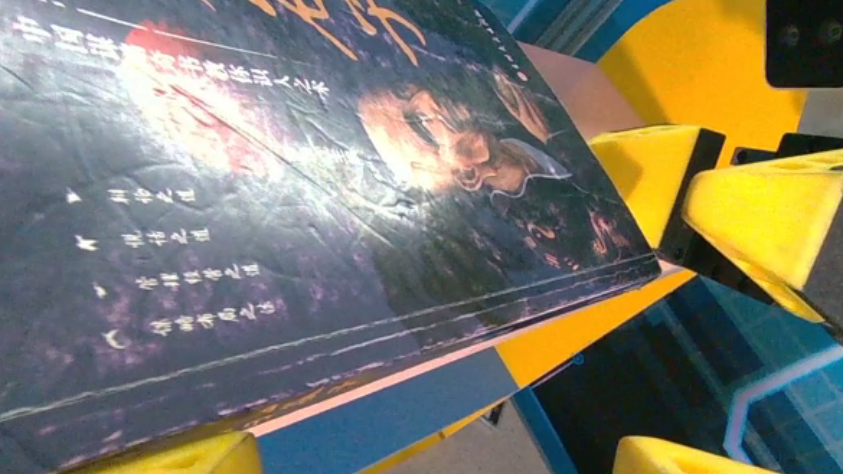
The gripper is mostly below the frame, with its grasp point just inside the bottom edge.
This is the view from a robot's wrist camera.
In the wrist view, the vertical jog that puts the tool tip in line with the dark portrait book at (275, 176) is 0.04 meters up.
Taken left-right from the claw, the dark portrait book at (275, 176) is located 0.03 meters left.
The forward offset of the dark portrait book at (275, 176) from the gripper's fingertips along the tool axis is 0.04 meters.
